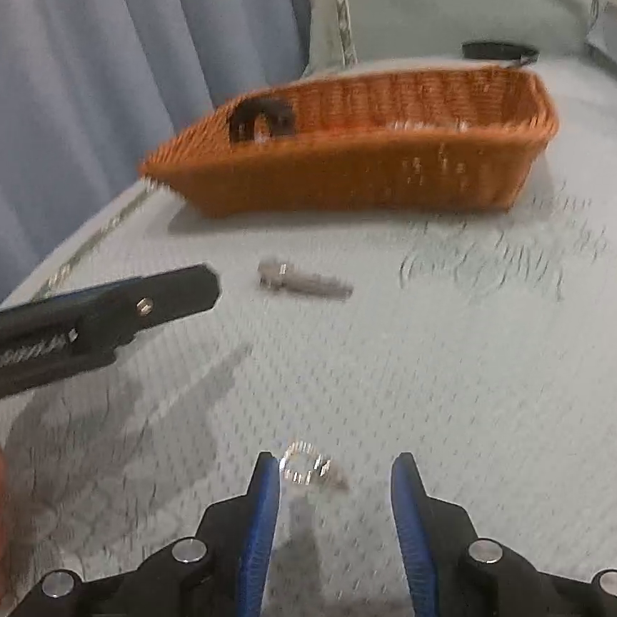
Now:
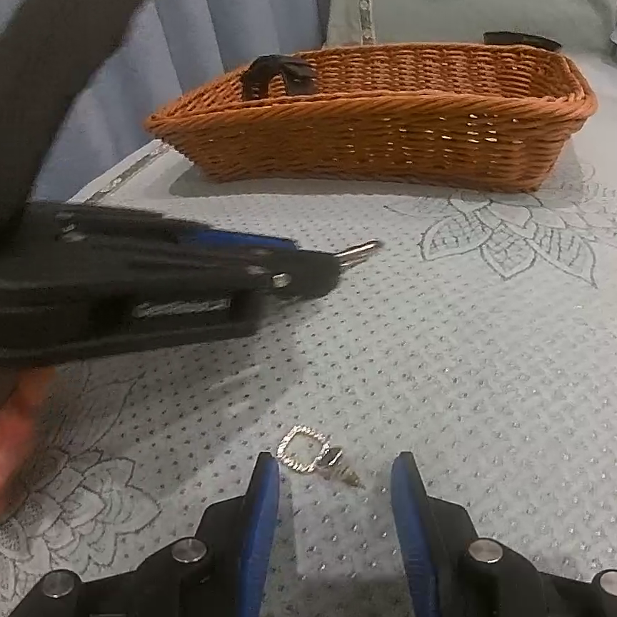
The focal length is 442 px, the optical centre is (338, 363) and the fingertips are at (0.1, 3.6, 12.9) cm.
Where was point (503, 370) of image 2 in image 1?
[477, 384]
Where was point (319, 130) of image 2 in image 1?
[302, 167]
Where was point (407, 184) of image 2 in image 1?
[386, 213]
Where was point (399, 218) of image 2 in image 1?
[379, 247]
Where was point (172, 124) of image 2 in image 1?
[166, 169]
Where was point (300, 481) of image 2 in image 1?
[297, 492]
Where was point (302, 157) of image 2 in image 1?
[288, 192]
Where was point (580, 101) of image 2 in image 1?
[542, 125]
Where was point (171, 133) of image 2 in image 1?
[165, 176]
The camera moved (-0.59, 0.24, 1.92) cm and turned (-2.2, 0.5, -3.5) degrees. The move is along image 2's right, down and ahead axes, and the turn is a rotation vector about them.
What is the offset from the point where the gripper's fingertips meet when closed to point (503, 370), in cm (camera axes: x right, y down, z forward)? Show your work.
In image 1: (477, 384)
Lens distortion: too large to triangulate
Depth by eye ≈ 14.5 cm
Right of the camera ≈ 5.7 cm
Down from the camera ≈ 0.3 cm
From the fingertips = (right, down, depth) − fingertips = (5.7, 0.3, 14.5) − (0.1, 3.6, 12.9) = (5.6, -3.3, 1.6) cm
Between the fingers? no
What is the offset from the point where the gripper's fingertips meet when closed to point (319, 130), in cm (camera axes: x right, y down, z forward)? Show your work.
In image 1: (302, 167)
Lens distortion: too large to triangulate
Depth by eye ≈ 22.0 cm
Right of the camera ≈ -1.0 cm
Down from the camera ≈ -12.9 cm
From the fingertips = (right, down, depth) − fingertips = (-1.0, -12.9, 22.0) − (0.1, 3.6, 12.9) = (-1.1, -16.5, 9.1) cm
Between the fingers? no
